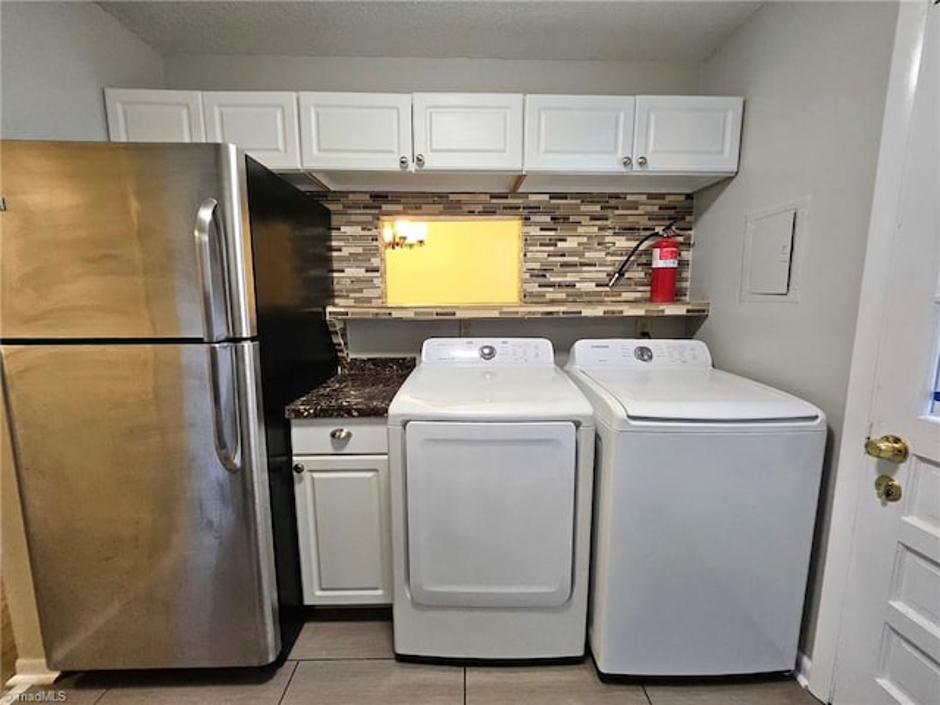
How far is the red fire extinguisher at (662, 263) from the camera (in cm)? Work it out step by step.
Edges: (666, 231), (662, 303)
Actual size ≈ 34.4 cm
Apparent size = sqrt((666 - 662)^2 + (303 - 231)^2) = 72 px
Focal length ≈ 400 px
Depth = focal length * actual size / apparent size = 400 * 34.4 / 72 = 191.1 cm
